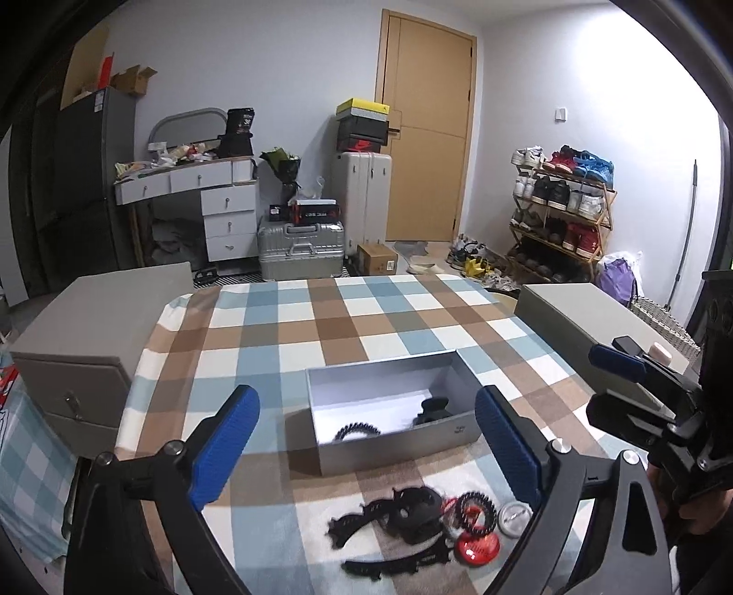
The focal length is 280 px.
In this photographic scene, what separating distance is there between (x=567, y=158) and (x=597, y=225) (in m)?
0.429

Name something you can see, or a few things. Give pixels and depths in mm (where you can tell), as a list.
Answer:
- shoe rack (564, 220)
- grey open box (394, 440): 231 mm
- black coil hair tie (358, 428)
- desk (214, 177): 1301 mm
- small round tin (516, 520): 193 mm
- bead bracelet (477, 511)

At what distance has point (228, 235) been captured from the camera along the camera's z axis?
1.532 metres

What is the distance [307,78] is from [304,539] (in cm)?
232.5

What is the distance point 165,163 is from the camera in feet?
3.853

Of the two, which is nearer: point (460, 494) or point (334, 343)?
point (460, 494)

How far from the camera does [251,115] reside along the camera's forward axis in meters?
1.242

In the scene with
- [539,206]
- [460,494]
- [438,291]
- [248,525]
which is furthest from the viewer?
[539,206]

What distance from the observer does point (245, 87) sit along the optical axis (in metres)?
1.378

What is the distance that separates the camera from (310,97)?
61.98 inches

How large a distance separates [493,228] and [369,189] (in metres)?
1.159

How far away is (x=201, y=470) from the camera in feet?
0.197

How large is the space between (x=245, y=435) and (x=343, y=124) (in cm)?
200.8

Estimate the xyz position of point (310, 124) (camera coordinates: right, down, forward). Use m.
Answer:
(-0.413, -1.372, 1.693)

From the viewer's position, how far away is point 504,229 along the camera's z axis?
200.4 centimetres

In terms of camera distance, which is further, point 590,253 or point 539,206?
point 539,206

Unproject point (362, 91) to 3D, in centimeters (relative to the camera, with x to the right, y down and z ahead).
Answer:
(-3.8, -166.8, 164.5)

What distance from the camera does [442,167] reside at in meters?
2.161
